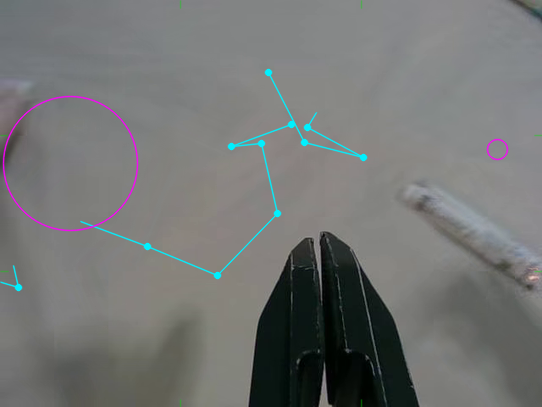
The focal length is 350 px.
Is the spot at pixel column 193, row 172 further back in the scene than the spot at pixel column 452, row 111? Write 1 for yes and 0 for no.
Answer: 0
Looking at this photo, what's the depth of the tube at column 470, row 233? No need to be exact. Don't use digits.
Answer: thirty-one centimetres
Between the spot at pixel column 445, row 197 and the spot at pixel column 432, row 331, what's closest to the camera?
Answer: the spot at pixel column 432, row 331
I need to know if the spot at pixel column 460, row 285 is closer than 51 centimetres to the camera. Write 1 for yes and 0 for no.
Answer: 1
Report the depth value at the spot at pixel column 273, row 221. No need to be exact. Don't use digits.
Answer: thirty-two centimetres
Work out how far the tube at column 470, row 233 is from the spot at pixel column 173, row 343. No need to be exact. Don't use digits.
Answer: twenty-seven centimetres
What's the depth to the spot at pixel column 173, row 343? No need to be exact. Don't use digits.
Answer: twenty-six centimetres
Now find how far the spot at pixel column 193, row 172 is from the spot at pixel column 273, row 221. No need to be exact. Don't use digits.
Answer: ten centimetres
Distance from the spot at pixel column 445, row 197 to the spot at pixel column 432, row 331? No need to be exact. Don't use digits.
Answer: thirteen centimetres
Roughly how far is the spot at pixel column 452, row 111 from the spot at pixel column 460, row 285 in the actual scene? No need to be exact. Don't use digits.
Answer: twenty-three centimetres
